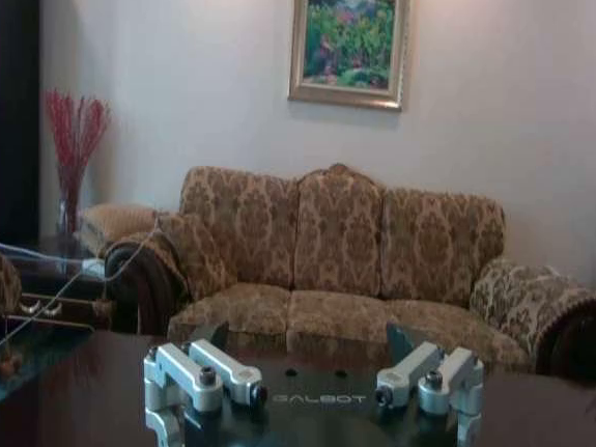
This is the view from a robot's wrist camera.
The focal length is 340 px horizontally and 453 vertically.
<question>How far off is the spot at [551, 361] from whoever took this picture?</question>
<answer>around 4.7 feet</answer>
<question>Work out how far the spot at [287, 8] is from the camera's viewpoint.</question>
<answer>around 7.5 feet</answer>
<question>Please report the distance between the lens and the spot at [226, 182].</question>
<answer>around 6.8 feet</answer>
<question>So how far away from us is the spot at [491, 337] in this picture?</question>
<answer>around 4.9 feet</answer>
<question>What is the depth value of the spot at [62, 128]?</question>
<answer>around 7.0 feet</answer>
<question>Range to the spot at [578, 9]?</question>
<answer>around 7.4 feet</answer>
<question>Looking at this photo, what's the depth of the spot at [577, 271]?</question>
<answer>around 7.5 feet</answer>
